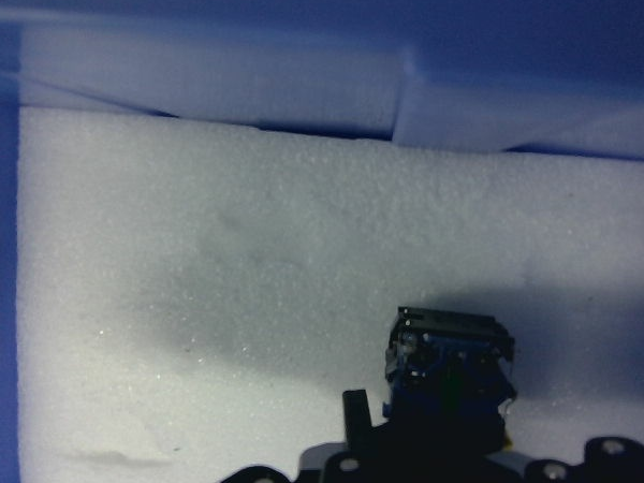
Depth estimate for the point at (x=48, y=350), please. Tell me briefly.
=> That's 19.4 cm.
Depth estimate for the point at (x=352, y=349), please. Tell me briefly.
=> That's 17.5 cm.
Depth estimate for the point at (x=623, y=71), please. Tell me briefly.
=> That's 5.9 cm.
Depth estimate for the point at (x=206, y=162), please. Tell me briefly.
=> That's 17.5 cm.
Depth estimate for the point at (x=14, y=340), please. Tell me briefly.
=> That's 19.4 cm.
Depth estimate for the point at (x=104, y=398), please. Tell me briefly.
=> That's 19.3 cm.
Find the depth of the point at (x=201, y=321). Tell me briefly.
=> 18.3 cm.
